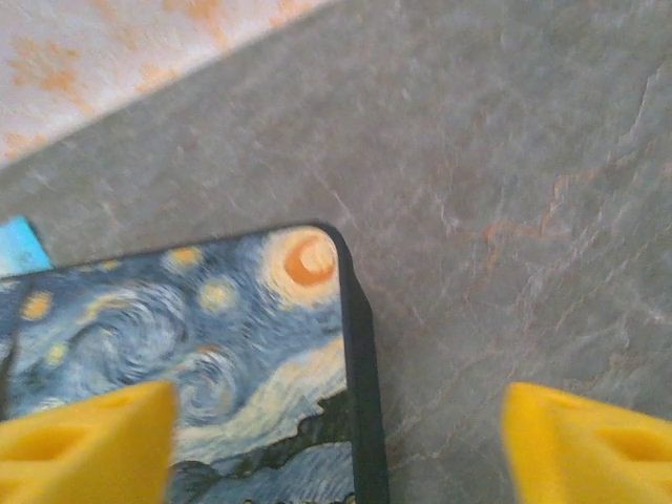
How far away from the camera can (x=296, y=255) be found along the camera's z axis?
6.09 inches

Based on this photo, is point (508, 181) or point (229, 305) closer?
point (229, 305)

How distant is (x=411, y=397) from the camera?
193 mm

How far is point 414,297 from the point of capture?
215 mm

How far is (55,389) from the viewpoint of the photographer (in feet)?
0.498

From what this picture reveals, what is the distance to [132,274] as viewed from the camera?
168mm

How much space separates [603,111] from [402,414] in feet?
0.681

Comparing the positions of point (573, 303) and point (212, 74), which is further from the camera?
point (212, 74)

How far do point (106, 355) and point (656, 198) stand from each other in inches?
10.42

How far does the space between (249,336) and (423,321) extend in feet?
0.323

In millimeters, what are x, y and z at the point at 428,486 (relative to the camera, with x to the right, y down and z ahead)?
(38, 102, 175)

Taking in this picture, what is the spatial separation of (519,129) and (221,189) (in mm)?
197

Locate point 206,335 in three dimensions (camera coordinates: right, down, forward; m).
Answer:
(-0.048, 0.031, 0.147)

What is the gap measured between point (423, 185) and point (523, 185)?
5.5 centimetres

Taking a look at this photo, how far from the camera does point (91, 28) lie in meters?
0.338

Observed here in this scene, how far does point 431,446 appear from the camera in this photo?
0.182 meters

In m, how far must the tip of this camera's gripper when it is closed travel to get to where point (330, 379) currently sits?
0.038

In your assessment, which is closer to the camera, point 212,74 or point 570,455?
point 570,455

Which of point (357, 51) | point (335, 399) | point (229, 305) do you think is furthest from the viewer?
point (357, 51)

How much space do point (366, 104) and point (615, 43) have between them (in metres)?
0.163

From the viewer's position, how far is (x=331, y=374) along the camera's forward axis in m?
0.131

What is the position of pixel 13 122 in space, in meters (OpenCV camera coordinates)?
(-0.299, -0.115, 0.371)

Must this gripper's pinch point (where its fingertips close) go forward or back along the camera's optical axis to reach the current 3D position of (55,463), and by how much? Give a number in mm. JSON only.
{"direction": "back", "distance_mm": 34}

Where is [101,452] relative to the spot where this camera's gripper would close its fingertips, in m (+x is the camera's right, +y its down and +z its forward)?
(-0.040, -0.002, -0.027)

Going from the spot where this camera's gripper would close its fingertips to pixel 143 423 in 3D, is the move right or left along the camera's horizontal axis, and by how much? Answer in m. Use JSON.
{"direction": "left", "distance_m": 0.039}

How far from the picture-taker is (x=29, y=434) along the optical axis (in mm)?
71

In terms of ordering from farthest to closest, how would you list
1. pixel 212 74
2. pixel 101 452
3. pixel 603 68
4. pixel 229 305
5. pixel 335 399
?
pixel 212 74 → pixel 603 68 → pixel 229 305 → pixel 335 399 → pixel 101 452
